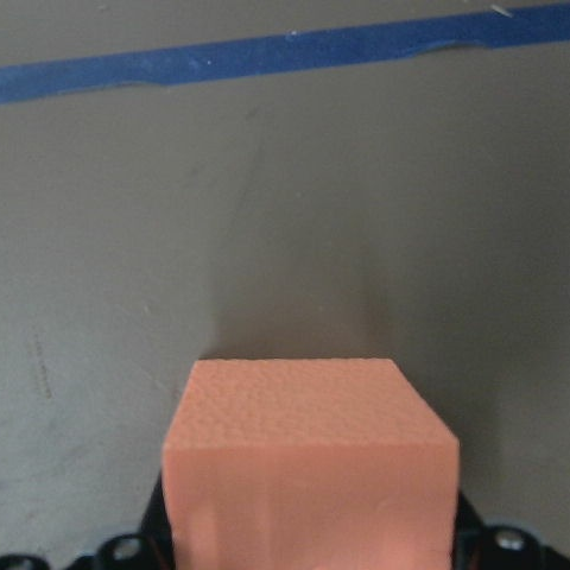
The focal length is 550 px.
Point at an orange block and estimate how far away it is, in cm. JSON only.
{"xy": [304, 463], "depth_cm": 10.7}
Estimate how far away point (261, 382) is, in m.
0.14
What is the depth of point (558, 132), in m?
0.15
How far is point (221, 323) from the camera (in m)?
0.17
